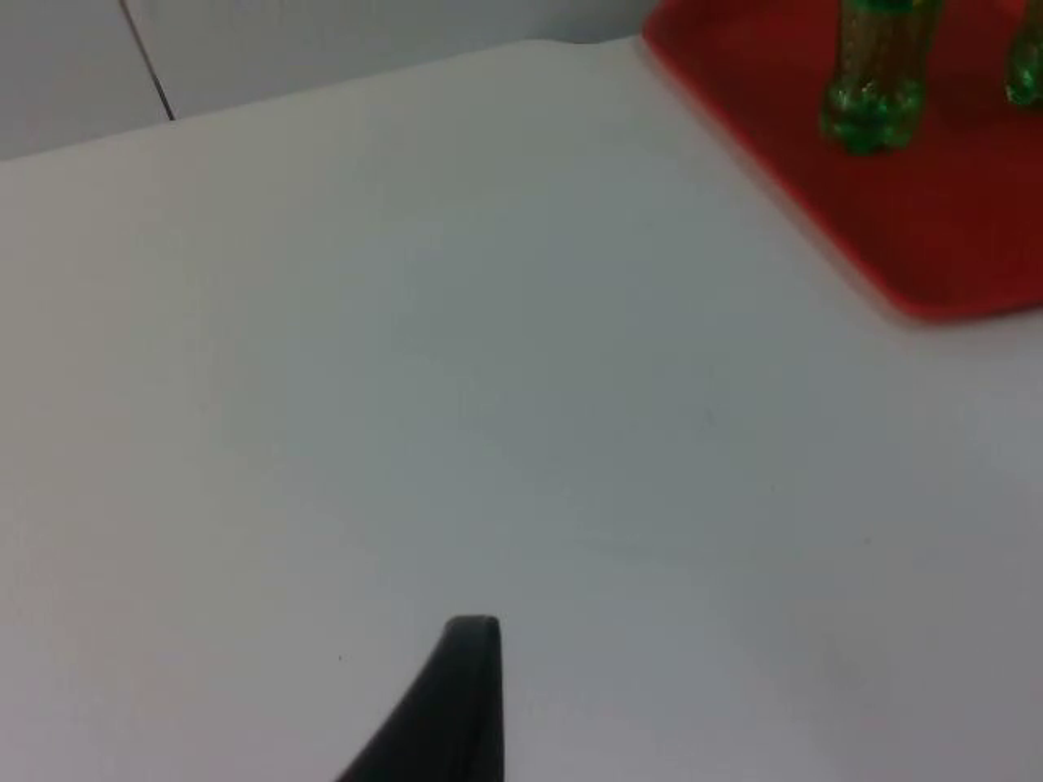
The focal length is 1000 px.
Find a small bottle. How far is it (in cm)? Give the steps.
Pixel: (874, 90)
Edges: (835, 66), (923, 81)
Span in pixels = sqrt((923 - 835)^2 + (81 - 66)^2) = 89 px
Actual span ≈ 5.2 cm
Distance = focal length * actual span / span in pixels = 1000 * 5.2 / 89 = 58.4 cm
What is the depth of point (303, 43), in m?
0.704
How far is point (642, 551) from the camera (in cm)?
45.8
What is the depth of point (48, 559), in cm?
48.4
